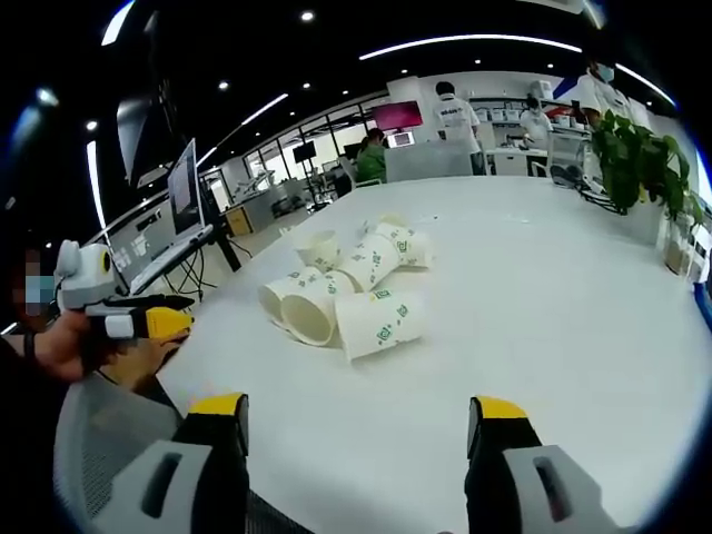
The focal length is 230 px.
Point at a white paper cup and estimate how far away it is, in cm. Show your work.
Pixel: (374, 256)
Edges: (356, 247), (383, 277)
Apparent size = √((383 − 356)² + (277 − 247)²) = 40 px
Physical size ≈ 6.0 cm
Distance from the camera = focal length × physical size ÷ apparent size = 230 × 6.0 ÷ 40 = 34.5 cm
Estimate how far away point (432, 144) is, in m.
0.954
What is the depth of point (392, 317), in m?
0.217
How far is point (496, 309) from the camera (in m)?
0.248
